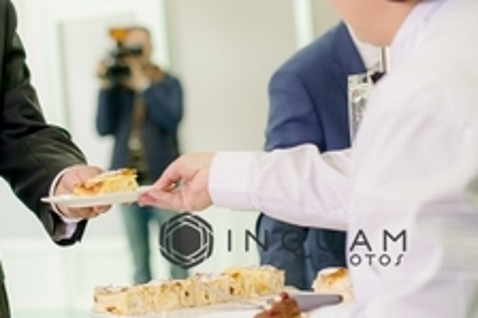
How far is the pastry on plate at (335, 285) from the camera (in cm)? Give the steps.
Endpoints: (312, 284), (351, 284)
True size ≈ 6.5 cm
Size in pixels = 351 − 312 = 39 px
Focal length ≈ 1470 px
Depth = focal length × true size ÷ size in pixels = 1470 × 6.5 ÷ 39 = 245.0 cm
